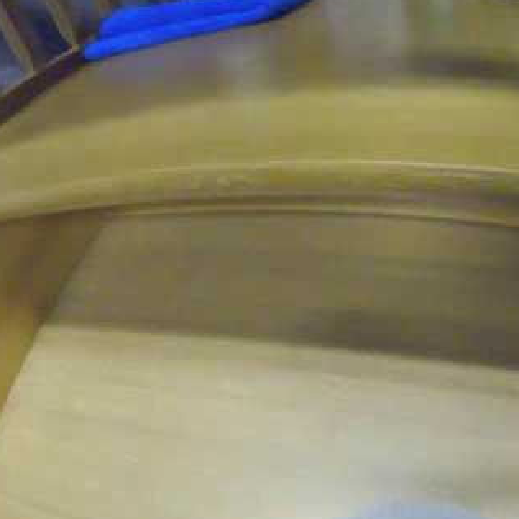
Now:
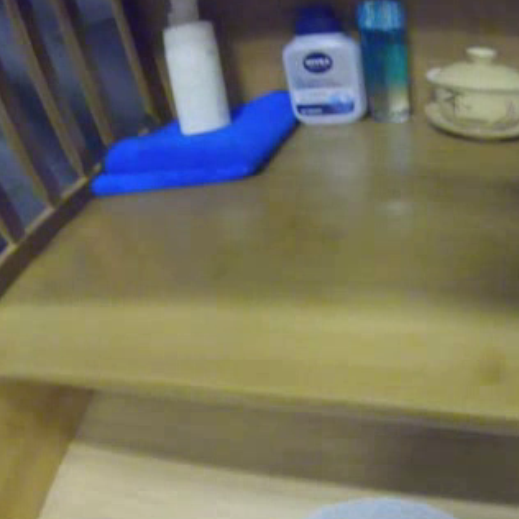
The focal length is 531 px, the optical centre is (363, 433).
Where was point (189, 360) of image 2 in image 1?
[174, 158]
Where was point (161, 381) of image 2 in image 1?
[132, 184]
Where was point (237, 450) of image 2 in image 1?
[244, 320]
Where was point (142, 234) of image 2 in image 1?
[136, 75]
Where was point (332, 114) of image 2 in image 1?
out of view
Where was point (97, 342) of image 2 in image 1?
[61, 166]
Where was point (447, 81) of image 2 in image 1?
out of view
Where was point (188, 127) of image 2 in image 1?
out of view
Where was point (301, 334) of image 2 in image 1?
[334, 119]
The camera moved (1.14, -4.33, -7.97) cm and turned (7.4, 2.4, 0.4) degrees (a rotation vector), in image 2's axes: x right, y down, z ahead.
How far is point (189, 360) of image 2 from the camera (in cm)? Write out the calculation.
Match in image 1: (174, 158)
Lens distortion: too large to triangulate
Estimated depth ≈ 22.6 cm
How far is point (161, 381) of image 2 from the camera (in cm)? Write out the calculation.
Match in image 1: (132, 184)
Lens distortion: too large to triangulate
Estimated depth ≈ 22.1 cm
